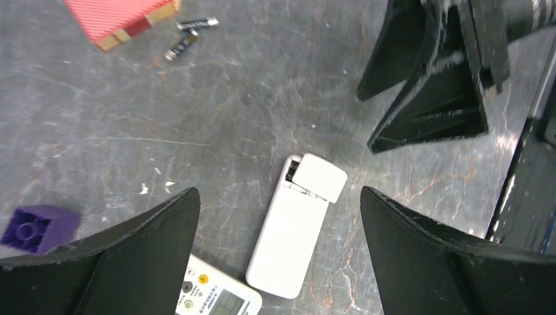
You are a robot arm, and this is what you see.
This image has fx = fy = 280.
Question: Work out how much farther the surface at 513,16 lies from the camera than the surface at 150,233 does. Answer in a sentence.
Answer: The distance from the camera to the surface at 513,16 exceeds that to the surface at 150,233 by 7.1 cm.

Question: Which is closer to where the photo was taken from, the surface at 471,152 or the surface at 3,172? Answer in a sentence.
Answer: Measured from the camera, the closer of the surface at 471,152 and the surface at 3,172 is the surface at 3,172.

Question: Distance from camera to the surface at 158,29: does it exceed 20 cm? (Y/N)
Answer: Y

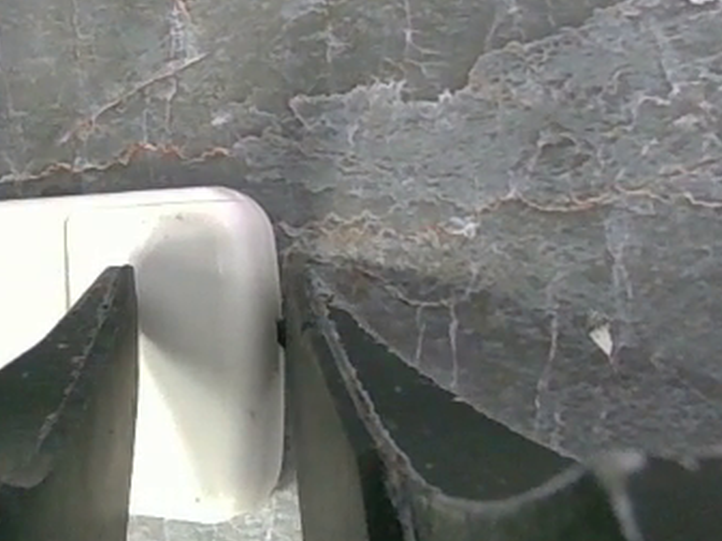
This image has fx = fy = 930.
Question: Work out how much farther the surface at 235,245 lies from the camera than the surface at 106,494 does. Answer in a sentence.
Answer: The distance from the camera to the surface at 235,245 exceeds that to the surface at 106,494 by 4.9 cm.

Question: Which is closer to where the photo was taken from, the surface at 151,417 or the surface at 316,460? Answer in a sentence.
Answer: Measured from the camera, the closer of the surface at 151,417 and the surface at 316,460 is the surface at 316,460.

Question: Distance from camera to the surface at 555,26: does it exceed 5.7 cm? (Y/N)
Answer: Y

